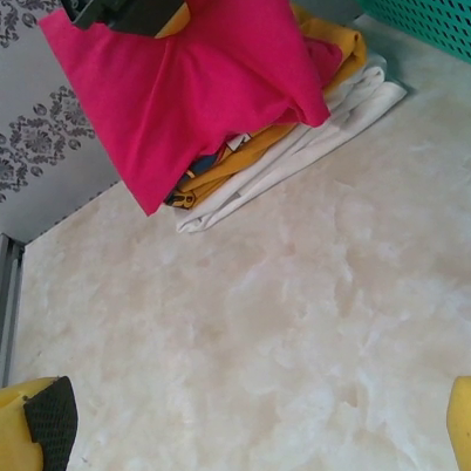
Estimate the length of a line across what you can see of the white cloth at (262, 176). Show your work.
Actual size: about 20.7 cm
Edges: (195, 231), (385, 79)
Size in pixels = sqrt((385 - 195)^2 + (231 - 79)^2) = 243 px
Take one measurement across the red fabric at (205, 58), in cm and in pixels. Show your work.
Actual size: about 17.1 cm
Edges: (90, 119), (292, 13)
Size in pixels = sqrt((292 - 90)^2 + (119 - 13)^2) = 228 px
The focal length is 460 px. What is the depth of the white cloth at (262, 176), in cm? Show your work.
Distance = focal length * actual size / size in pixels = 460 * 20.7 / 243 = 39.2 cm
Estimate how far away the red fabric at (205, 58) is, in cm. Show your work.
Distance = focal length * actual size / size in pixels = 460 * 17.1 / 228 = 34.5 cm
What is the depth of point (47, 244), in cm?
53.0
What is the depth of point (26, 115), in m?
0.525
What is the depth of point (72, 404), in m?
0.093
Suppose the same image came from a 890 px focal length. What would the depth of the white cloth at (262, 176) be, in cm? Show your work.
Distance = focal length * actual size / size in pixels = 890 * 20.7 / 243 = 75.8 cm
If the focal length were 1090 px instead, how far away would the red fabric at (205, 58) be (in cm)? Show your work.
Distance = focal length * actual size / size in pixels = 1090 * 17.1 / 228 = 81.8 cm
